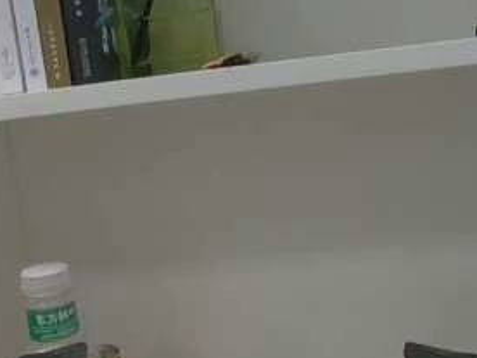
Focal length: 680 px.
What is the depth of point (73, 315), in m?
0.56
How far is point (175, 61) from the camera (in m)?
0.60
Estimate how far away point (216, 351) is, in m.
0.78
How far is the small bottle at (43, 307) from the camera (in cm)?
53.8
